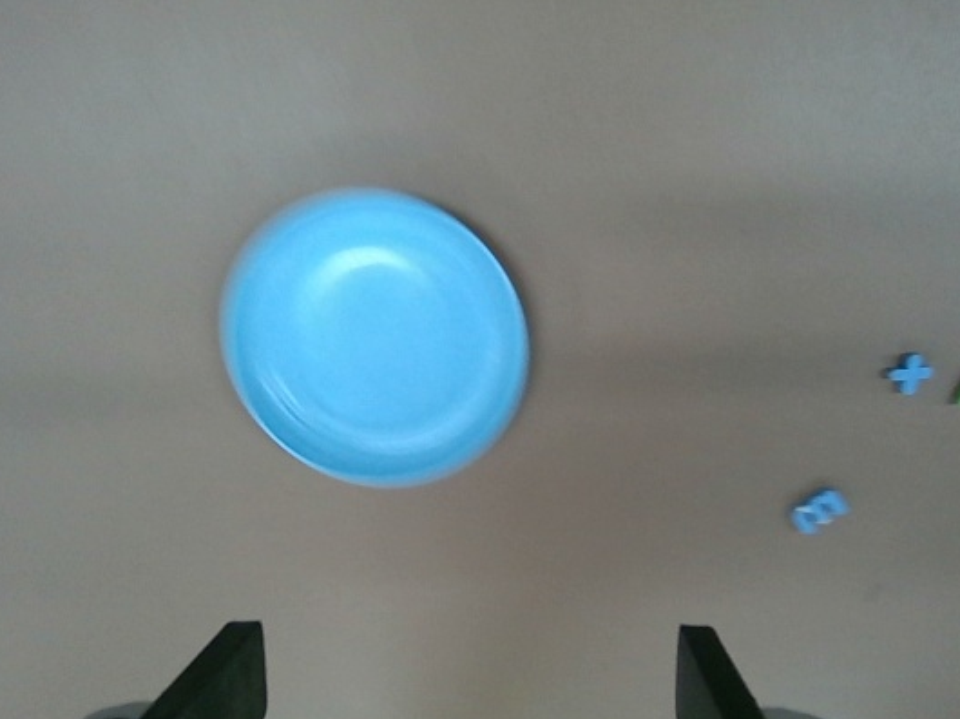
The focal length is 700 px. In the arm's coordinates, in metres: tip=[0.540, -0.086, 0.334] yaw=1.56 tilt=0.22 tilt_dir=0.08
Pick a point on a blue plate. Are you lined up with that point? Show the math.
Blue plate: at (374, 337)
Where the gripper would land: (488, 343)
Error right in the image ≈ -0.080 m
Error up in the image ≈ 0.004 m
Image right, in the arm's axes = (cos(yaw), sin(yaw)) = (cos(1.56), sin(1.56)) = (0.011, 1.000)
Image up, in the arm's axes = (-sin(yaw), cos(yaw)) = (-1.000, 0.011)
Move = error right × image right + error up × image up = -0.080 × (0.011, 1.000) + 0.004 × (-1.000, 0.011) = (-0.005, -0.080) m
Goal = tip + move = (0.540, -0.086) + (-0.005, -0.080) = (0.535, -0.166) m
Distance to move = √((-0.005)² + (-0.080)²) = 0.080 m
Lined up (within 0.02 m)? 0.080 ≥ 0.02, so no
